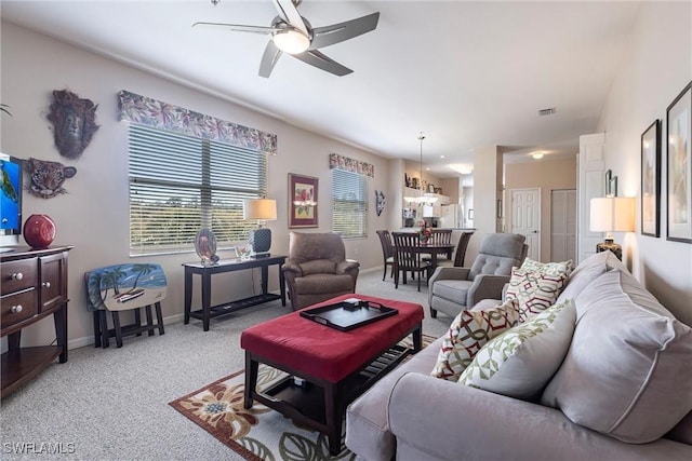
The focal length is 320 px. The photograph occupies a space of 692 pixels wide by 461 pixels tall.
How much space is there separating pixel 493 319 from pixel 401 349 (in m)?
1.26

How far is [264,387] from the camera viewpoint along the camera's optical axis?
213cm

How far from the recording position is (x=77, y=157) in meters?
2.80

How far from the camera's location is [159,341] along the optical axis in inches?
115

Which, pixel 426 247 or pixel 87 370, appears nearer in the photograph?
pixel 87 370

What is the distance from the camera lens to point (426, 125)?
198 inches

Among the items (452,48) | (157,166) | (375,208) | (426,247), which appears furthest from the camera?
(375,208)

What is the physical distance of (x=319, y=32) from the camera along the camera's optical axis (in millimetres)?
2084

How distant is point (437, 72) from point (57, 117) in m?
3.48

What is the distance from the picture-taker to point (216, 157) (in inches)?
156

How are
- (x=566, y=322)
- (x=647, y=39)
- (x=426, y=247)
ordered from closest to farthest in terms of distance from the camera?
(x=566, y=322) → (x=647, y=39) → (x=426, y=247)

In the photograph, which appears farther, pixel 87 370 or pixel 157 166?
pixel 157 166

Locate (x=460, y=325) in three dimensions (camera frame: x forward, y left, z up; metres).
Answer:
(1.21, -0.43, -0.36)

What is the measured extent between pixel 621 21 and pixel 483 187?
4.12 metres

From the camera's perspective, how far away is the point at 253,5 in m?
2.29

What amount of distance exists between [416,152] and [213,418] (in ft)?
20.3

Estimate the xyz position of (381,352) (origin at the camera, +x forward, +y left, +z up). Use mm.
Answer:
(1845, -204, -709)

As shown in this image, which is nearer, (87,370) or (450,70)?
(87,370)

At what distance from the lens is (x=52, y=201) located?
267 cm

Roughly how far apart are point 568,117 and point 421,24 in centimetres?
344

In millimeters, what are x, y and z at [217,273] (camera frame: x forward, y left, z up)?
(3604, 1452, -490)

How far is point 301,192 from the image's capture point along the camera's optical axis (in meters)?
5.11

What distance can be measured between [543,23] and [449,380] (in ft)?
9.11
